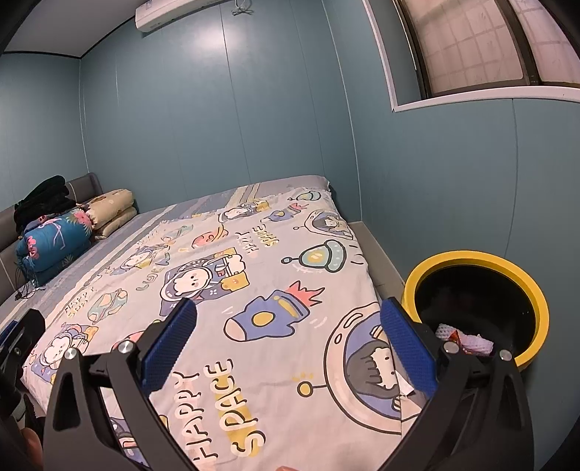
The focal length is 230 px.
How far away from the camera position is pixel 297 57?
4.448 ft

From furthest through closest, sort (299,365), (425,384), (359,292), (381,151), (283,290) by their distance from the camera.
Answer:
1. (381,151)
2. (283,290)
3. (359,292)
4. (299,365)
5. (425,384)

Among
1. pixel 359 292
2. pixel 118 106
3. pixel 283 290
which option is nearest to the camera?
pixel 359 292

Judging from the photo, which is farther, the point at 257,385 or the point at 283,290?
the point at 283,290

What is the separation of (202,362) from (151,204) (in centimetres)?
200.6

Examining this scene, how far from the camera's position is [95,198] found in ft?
4.85

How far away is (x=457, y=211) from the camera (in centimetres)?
54.9

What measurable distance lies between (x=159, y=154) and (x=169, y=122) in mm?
300

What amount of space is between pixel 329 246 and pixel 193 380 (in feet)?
1.55

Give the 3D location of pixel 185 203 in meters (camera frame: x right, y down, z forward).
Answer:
(-0.862, -0.261, 1.727)

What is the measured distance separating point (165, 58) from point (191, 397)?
2.30 metres

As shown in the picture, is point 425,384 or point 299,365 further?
point 299,365

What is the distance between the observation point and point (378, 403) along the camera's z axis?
0.21m

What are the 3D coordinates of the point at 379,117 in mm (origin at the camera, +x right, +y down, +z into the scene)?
(469, -614, 1006)

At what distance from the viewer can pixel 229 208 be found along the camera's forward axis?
1.20m

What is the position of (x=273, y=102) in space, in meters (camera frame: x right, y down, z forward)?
(-0.125, -1.016, 1.519)

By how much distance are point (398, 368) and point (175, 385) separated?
344 mm

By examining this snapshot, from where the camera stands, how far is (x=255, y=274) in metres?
0.56

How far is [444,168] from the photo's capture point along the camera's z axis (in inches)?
22.79

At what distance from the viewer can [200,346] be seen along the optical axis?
0.36 meters

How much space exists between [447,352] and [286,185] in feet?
4.72

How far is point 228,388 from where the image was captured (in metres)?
0.27
